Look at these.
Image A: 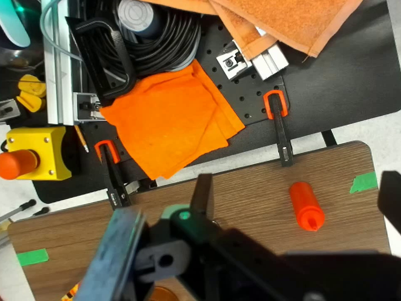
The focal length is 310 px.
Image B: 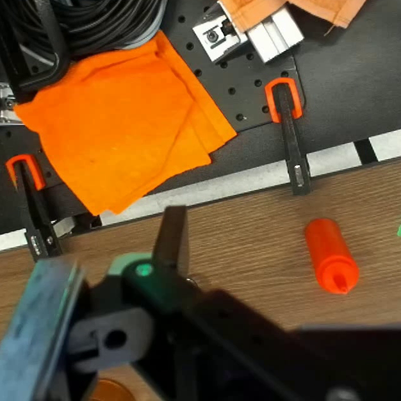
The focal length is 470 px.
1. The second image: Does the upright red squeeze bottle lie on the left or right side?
right
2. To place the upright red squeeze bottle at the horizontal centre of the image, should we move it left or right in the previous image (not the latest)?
left
